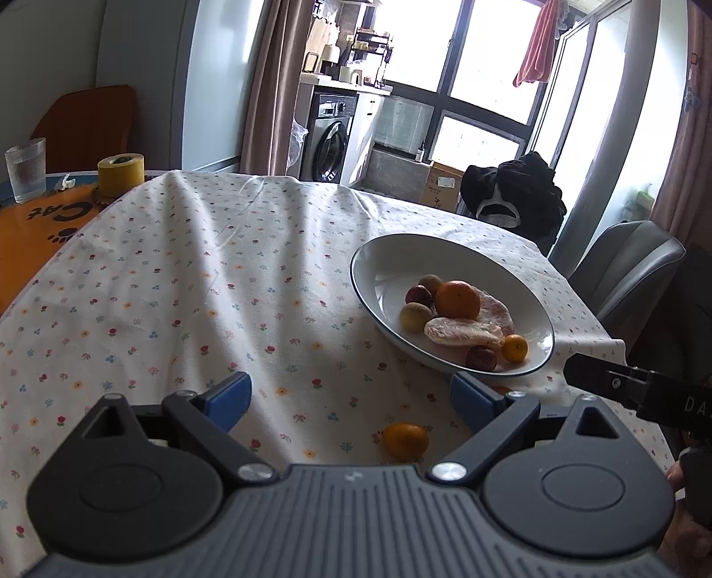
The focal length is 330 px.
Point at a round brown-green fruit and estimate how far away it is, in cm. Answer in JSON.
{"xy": [414, 315], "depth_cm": 27.5}
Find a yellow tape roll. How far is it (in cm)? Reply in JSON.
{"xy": [119, 171], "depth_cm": 37.9}
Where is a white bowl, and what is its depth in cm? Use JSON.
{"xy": [386, 266], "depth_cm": 33.3}
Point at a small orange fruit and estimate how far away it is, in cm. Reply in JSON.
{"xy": [406, 440], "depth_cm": 18.7}
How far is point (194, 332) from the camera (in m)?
0.226
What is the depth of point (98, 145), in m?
0.714
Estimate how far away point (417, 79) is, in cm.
238.4
